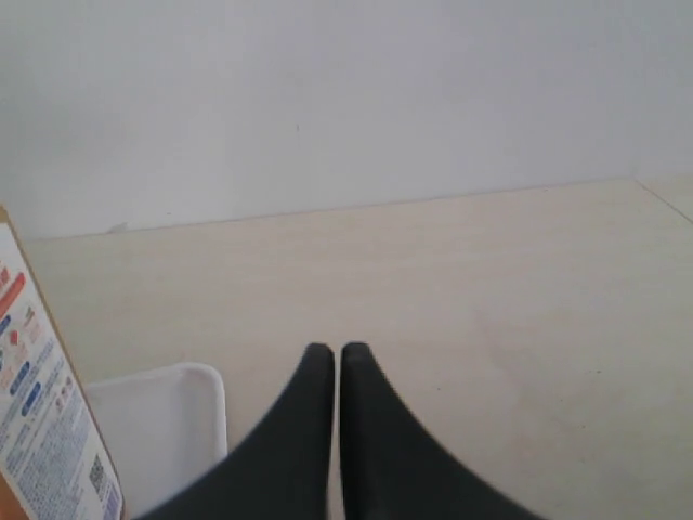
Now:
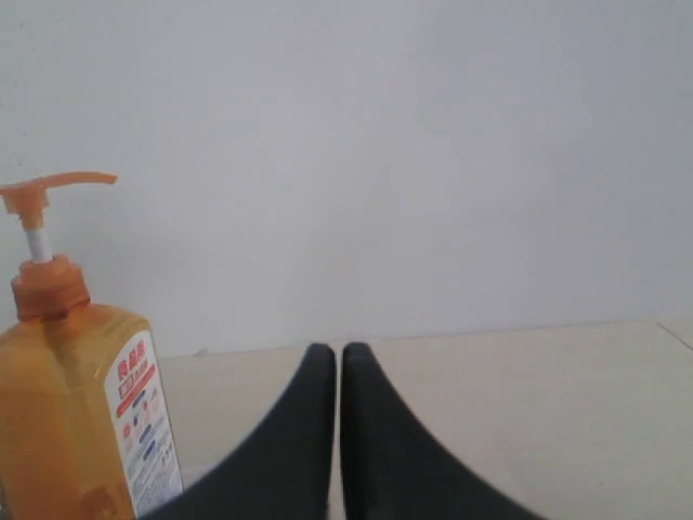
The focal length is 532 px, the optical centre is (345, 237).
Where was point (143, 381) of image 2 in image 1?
[4, 304]
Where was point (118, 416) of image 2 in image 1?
out of view
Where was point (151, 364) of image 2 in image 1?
[16, 275]
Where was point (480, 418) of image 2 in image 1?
[457, 299]
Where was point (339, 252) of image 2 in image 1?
[284, 104]
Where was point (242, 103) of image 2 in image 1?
out of view
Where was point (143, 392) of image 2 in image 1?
[7, 319]
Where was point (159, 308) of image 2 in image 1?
[54, 176]
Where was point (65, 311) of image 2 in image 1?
out of view
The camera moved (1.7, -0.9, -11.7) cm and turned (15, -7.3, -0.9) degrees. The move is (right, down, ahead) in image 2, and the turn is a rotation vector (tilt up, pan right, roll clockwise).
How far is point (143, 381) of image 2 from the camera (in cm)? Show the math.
Same point in image 1: (4, 304)
Lens distortion: small
Corrected for the turn = (4, 304) rotated by (-15, 7.3, 0.9) degrees = (72, 438)
Shift in x = 72 - 143 = -71 px
Pixels from centre = 72 - 345 = -273 px
Depth = (focal length × move right - pixels from centre × move ahead) / shift = (532 × 1.7 - (-273) × (-11.7)) / (-71) = (904.4 - 3194.1) / (-71) = -2289.7 / (-71) = 32.2 cm
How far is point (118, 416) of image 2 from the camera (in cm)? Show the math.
Same point in image 1: out of view, so can't triangulate
Estimated depth ≈ 29.1 cm
